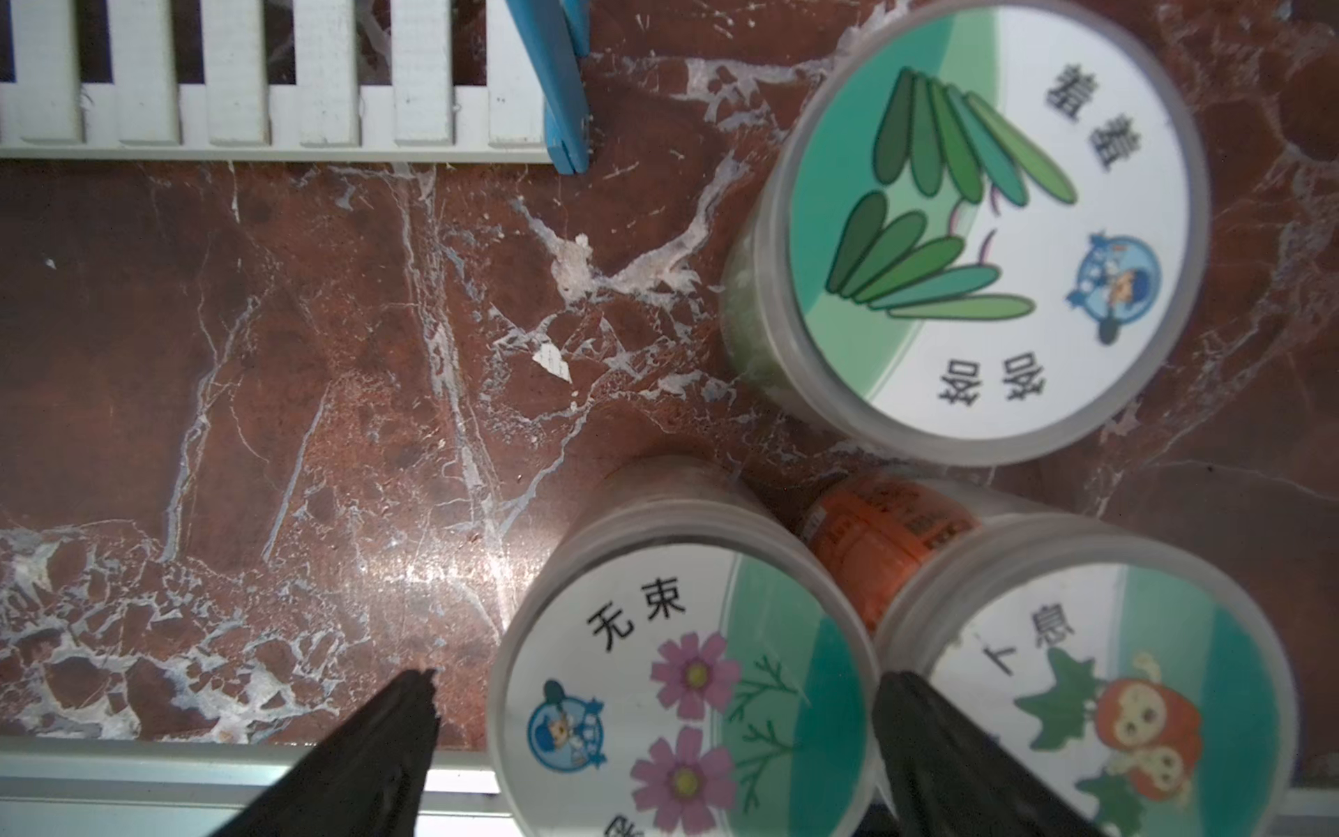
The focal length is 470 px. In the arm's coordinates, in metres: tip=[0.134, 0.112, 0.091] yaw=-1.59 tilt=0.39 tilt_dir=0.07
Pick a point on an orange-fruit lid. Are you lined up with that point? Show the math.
Orange-fruit lid: at (1086, 696)
Going straight down, the gripper lands at: (658, 682)
Gap right in the picture ≈ 0.088 m
Gap up in the picture ≈ -0.002 m
Picture right, in the arm's axes = (cos(yaw), sin(yaw)) = (cos(-1.59), sin(-1.59)) = (-0.019, -1.000)
Picture up, in the arm's axes = (-sin(yaw), cos(yaw)) = (1.000, -0.019)
Move = gap right × picture right + gap up × picture up = 0.088 × (-0.019, -1.000) + (-0.002) × (1.000, -0.019) = (-0.004, -0.088) m
New position = tip + move = (0.134, 0.112) + (-0.004, -0.088) = (0.130, 0.024) m
Length of the move = √((-0.004)² + (-0.088)²) = 0.088 m
Lined up (within 0.02 m)? 0.088 ≥ 0.02, so no
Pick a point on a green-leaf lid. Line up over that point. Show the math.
Green-leaf lid: at (992, 239)
Going straight down, the gripper lands at: (658, 682)
Gap right in the picture ≈ 0.063 m
Gap up in the picture ≈ 0.083 m
Picture right, in the arm's axes = (cos(yaw), sin(yaw)) = (cos(-1.59), sin(-1.59)) = (-0.019, -1.000)
Picture up, in the arm's axes = (-sin(yaw), cos(yaw)) = (1.000, -0.019)
Move = gap right × picture right + gap up × picture up = 0.063 × (-0.019, -1.000) + 0.083 × (1.000, -0.019) = (0.082, -0.065) m
New position = tip + move = (0.134, 0.112) + (0.082, -0.065) = (0.216, 0.047) m
Length of the move = √(0.082² + (-0.065)²) = 0.105 m
Lined up to begin with (within 0.02 m)? 0.105 ≥ 0.02, so no
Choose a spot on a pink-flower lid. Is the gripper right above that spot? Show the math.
Pink-flower lid: at (681, 689)
Going straight down, the gripper lands at: (658, 682)
Gap right in the picture ≈ 0.004 m
Gap up in the picture ≈ -0.002 m
Picture right, in the arm's axes = (cos(yaw), sin(yaw)) = (cos(-1.59), sin(-1.59)) = (-0.019, -1.000)
Picture up, in the arm's axes = (-sin(yaw), cos(yaw)) = (1.000, -0.019)
Move = gap right × picture right + gap up × picture up = 0.004 × (-0.019, -1.000) + (-0.002) × (1.000, -0.019) = (-0.002, -0.004) m
New position = tip + move = (0.134, 0.112) + (-0.002, -0.004) = (0.132, 0.108) m
Length of the move = √((-0.002)² + (-0.004)²) = 0.004 m
Lined up (within 0.02 m)? 0.004 < 0.02, so yes
